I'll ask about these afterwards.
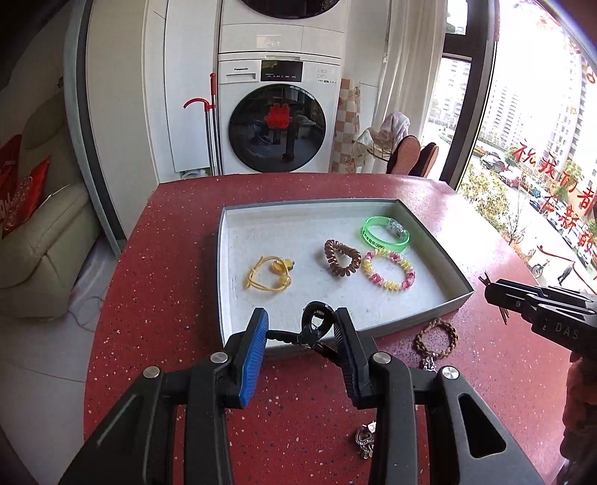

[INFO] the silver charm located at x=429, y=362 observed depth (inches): 8
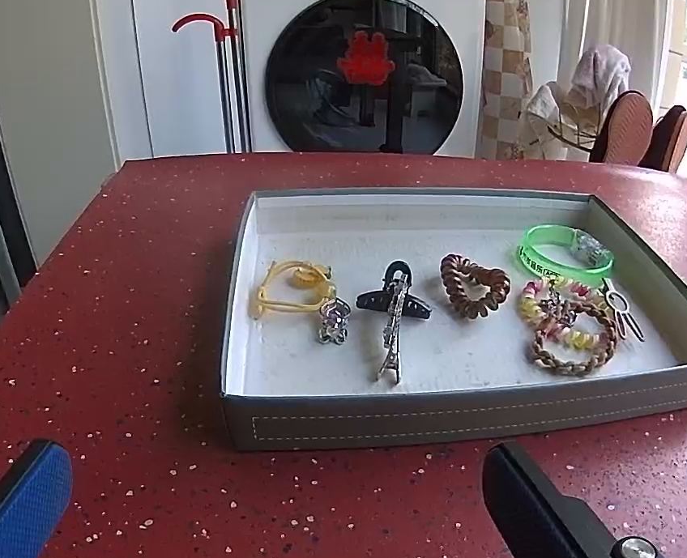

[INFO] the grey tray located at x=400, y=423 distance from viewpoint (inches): 8
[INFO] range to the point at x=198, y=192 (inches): 18
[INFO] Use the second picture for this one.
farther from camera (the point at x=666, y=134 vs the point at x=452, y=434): point at x=666, y=134
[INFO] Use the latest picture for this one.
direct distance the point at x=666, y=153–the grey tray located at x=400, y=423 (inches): 38
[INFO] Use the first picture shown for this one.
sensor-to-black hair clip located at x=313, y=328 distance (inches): 5
